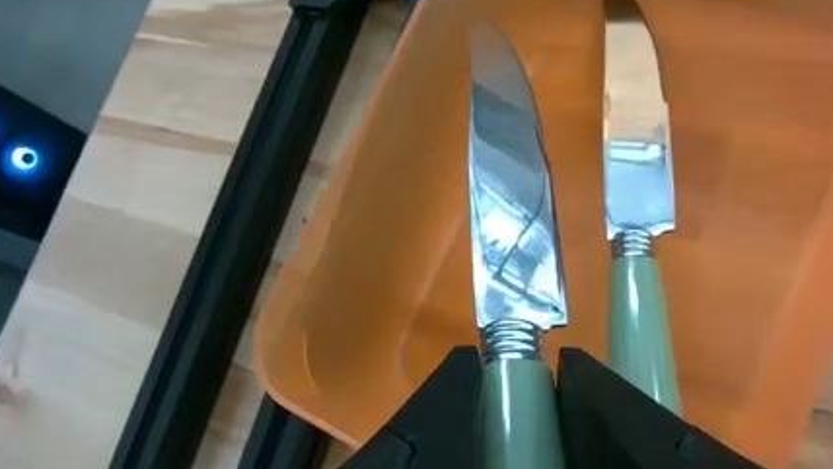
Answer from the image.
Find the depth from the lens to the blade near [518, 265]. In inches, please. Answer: 4.1
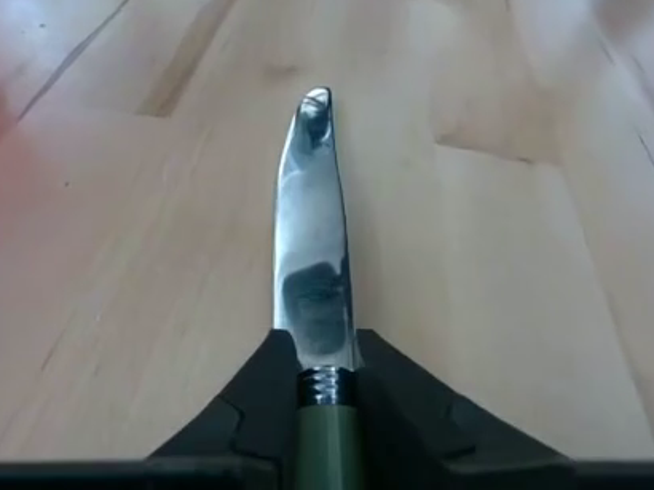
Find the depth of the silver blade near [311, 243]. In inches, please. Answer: 4.1
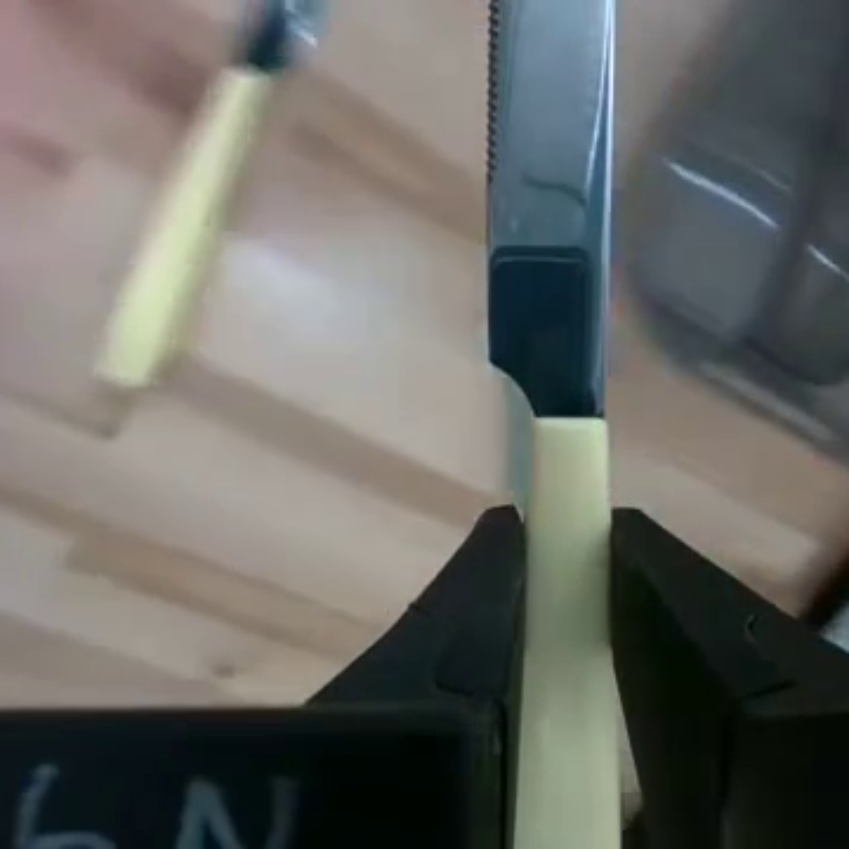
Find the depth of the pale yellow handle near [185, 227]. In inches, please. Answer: 9.8
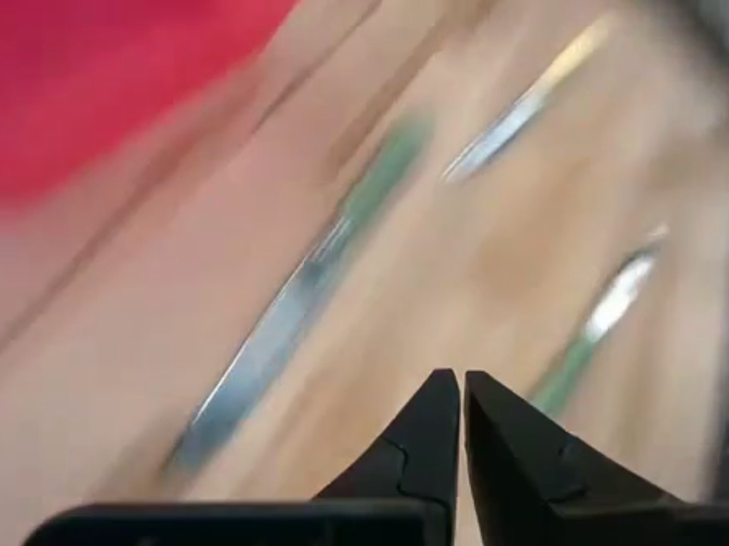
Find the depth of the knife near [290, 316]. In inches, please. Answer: 9.3
